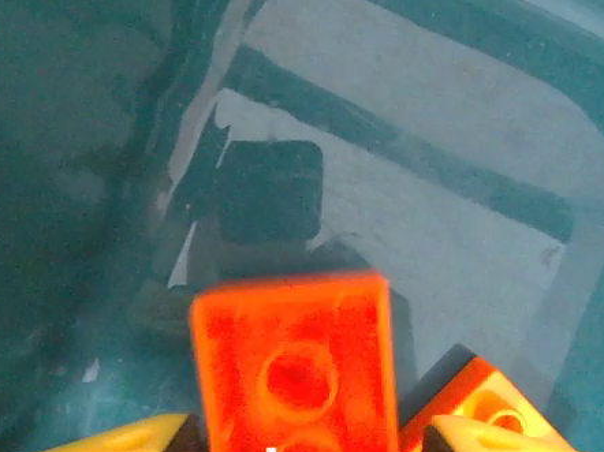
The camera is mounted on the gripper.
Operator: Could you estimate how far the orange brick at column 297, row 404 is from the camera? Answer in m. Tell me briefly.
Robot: I'd say 0.087 meters.
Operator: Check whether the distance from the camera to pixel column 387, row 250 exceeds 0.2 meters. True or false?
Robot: false
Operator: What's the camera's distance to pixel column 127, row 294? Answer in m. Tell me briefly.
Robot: The camera is 0.104 meters from pixel column 127, row 294.
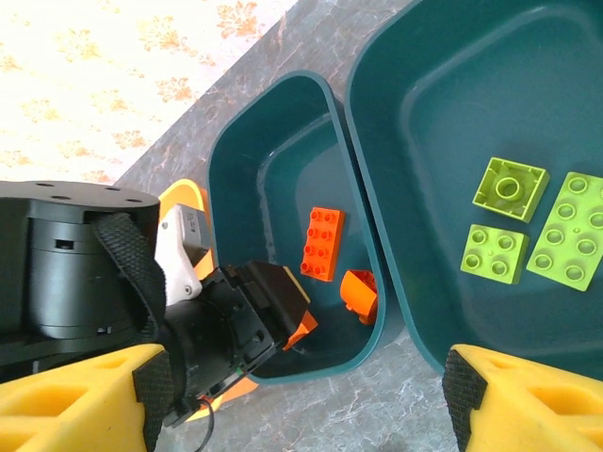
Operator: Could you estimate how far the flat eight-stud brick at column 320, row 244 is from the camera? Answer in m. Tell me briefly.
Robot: I'd say 0.333 meters.
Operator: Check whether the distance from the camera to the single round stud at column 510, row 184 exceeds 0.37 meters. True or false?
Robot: false
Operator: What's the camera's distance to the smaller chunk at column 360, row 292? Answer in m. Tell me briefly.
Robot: The camera is 0.279 meters from the smaller chunk at column 360, row 292.
